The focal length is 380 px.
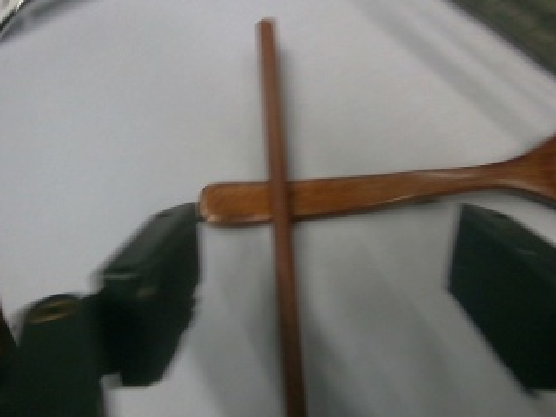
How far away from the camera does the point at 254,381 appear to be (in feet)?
0.386

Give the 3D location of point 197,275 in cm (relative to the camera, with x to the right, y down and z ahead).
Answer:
(-2.0, 1.6, 9.2)

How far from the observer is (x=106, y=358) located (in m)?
0.066

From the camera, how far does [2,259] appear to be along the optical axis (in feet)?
0.476

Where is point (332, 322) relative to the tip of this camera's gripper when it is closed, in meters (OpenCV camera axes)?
(0.006, 0.031, 0.010)

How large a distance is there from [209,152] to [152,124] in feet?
0.101

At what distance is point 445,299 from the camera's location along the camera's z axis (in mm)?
121

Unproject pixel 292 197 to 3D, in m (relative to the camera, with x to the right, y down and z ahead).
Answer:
(0.005, -0.004, 0.136)

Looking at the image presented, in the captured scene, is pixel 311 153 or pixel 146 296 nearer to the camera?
pixel 146 296

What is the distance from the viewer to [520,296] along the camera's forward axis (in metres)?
0.068

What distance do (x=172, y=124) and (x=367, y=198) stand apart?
88 mm

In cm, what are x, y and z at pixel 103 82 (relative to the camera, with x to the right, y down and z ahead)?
(-8.1, -5.8, 17.6)

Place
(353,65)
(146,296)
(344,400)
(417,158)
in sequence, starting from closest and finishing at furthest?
(146,296) → (344,400) → (417,158) → (353,65)

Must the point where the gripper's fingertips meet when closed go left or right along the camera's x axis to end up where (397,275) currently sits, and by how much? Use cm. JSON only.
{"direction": "right", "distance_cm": 2.8}

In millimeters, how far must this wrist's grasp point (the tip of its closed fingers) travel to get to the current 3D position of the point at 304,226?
24

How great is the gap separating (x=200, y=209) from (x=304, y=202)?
1.48 inches

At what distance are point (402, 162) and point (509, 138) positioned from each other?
0.043m

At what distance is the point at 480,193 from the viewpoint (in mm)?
134

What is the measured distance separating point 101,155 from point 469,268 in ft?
0.472

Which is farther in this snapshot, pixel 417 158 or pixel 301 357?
pixel 417 158

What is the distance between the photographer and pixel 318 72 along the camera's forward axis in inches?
6.51

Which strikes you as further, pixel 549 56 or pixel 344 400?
pixel 549 56

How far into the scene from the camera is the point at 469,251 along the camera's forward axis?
8.4 centimetres

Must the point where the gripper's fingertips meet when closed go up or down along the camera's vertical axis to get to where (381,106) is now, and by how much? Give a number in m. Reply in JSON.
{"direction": "up", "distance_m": 0.048}

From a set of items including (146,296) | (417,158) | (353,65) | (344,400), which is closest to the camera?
(146,296)

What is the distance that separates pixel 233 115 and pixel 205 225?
1.97 inches

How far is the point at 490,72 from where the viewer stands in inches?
6.17
